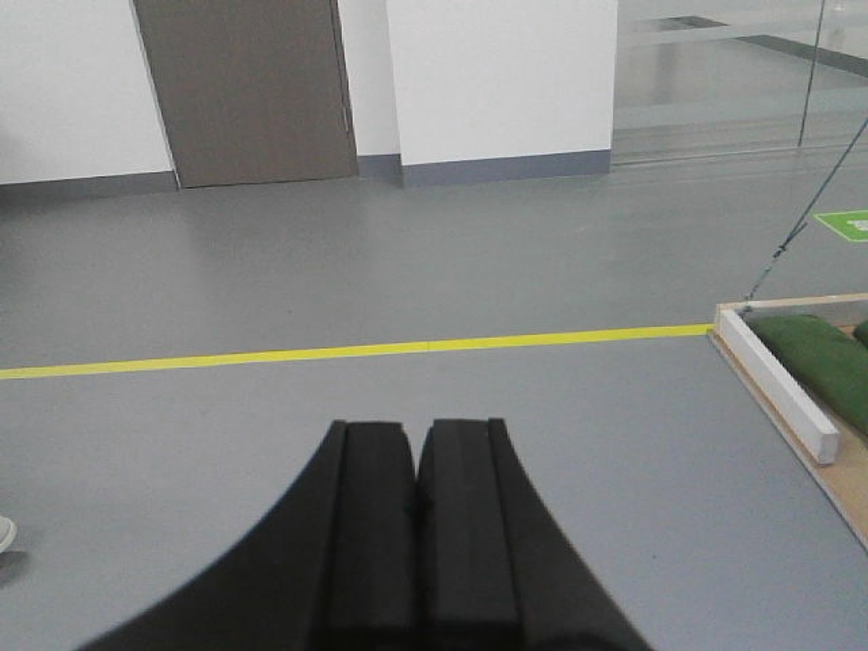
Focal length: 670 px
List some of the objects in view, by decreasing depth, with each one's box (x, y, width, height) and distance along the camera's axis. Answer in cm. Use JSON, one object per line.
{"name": "brown door", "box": [134, 0, 223, 187], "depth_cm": 308.8}
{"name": "green floor sign", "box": [815, 210, 53, 31], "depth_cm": 225.5}
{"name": "dark green cushion", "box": [750, 315, 118, 119], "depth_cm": 145.8}
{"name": "wooden tray", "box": [711, 294, 157, 255], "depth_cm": 129.0}

